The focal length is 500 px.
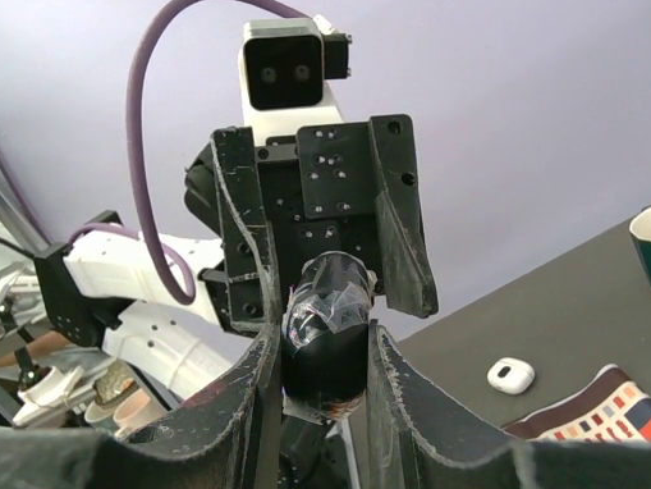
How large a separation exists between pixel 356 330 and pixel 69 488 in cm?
10.4

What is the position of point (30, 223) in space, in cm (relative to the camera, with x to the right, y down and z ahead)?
(-44.2, -3.1, 76.0)

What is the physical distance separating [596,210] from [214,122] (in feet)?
2.07

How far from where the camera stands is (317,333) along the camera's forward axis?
5.08 inches

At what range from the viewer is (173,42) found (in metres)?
0.70

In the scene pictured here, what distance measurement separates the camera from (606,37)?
29.01 inches

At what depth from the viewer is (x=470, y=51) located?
0.73m

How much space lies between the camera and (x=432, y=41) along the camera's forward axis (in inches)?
28.48

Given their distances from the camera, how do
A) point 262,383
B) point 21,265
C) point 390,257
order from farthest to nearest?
point 21,265 → point 390,257 → point 262,383

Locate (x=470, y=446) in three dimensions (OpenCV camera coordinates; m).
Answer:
(0.020, 0.028, 0.066)

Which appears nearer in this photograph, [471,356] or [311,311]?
[311,311]

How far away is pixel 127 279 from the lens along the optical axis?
0.47 metres

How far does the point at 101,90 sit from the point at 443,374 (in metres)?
0.62

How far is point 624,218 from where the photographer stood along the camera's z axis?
0.83 meters

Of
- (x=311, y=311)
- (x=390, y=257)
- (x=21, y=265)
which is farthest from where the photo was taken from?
(x=21, y=265)

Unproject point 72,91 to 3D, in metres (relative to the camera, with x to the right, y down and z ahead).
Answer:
(-0.352, -0.212, 0.712)

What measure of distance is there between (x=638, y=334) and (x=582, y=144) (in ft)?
1.13

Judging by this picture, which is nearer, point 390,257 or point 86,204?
point 390,257

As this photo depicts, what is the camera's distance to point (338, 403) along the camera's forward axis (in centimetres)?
13.3

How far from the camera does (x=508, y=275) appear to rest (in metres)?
0.84

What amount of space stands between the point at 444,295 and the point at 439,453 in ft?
2.68

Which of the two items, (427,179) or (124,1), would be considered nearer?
(124,1)

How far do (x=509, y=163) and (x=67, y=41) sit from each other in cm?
66.1
